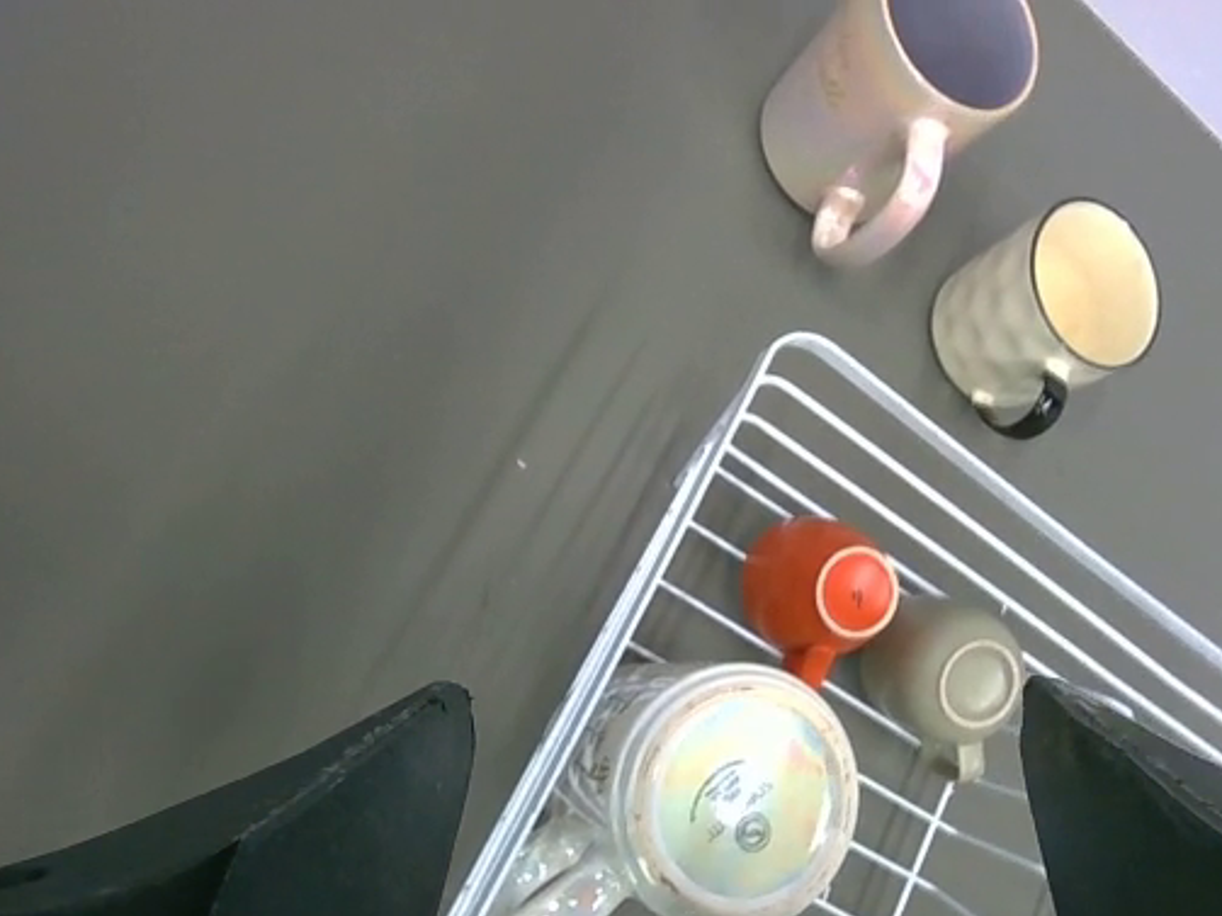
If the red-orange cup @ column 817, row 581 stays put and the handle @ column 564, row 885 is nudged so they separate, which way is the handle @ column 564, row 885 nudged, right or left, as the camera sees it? left
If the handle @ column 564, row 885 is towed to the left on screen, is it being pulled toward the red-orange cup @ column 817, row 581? no
